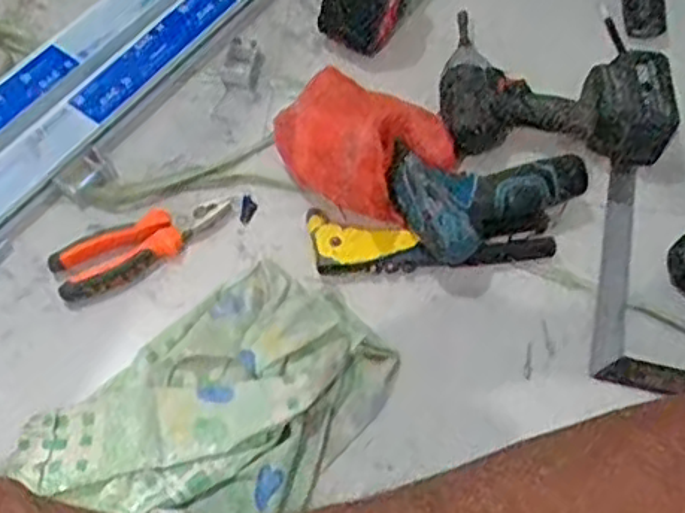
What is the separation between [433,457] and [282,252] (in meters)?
0.269

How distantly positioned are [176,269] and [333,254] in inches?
6.44

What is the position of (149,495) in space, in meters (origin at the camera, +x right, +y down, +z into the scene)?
(-0.168, 0.209, 0.727)

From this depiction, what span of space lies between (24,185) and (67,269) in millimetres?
113

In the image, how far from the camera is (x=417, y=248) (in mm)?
860

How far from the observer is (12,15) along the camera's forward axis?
3.432 ft

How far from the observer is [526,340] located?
83.1cm

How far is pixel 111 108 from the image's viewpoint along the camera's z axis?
0.935m

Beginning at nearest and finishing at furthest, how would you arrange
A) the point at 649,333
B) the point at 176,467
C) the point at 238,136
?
the point at 176,467 < the point at 649,333 < the point at 238,136

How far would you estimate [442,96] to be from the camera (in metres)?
0.955

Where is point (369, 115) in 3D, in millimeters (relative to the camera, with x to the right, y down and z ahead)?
(27, -144, 857)

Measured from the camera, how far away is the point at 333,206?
0.890 metres

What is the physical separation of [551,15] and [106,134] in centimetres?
62.3

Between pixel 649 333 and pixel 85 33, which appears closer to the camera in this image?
pixel 649 333

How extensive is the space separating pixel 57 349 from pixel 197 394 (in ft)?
0.523

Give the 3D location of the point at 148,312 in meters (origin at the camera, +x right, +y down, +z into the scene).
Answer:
(-0.199, 0.057, 0.856)

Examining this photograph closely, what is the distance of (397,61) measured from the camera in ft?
3.228

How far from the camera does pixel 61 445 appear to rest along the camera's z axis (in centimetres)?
75.6

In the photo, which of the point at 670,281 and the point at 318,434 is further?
the point at 670,281

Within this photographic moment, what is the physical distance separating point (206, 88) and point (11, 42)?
0.256 meters

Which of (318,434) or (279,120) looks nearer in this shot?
(318,434)

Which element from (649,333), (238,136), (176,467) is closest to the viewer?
(176,467)

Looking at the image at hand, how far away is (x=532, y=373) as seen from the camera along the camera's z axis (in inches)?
32.39
